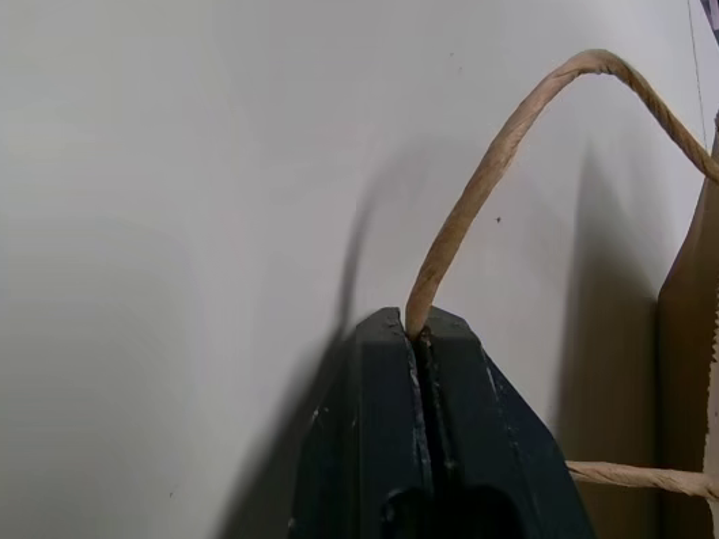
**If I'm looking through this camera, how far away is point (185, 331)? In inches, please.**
Close to 2.9 in.

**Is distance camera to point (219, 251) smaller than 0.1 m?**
Yes.

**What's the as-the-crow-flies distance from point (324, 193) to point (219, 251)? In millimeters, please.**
I get 25 mm.

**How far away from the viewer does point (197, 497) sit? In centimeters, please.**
The camera is 7.2 cm from point (197, 497).

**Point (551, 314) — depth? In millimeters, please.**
Estimated at 144 mm.

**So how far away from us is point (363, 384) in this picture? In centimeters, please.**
I'd say 7.0 cm.

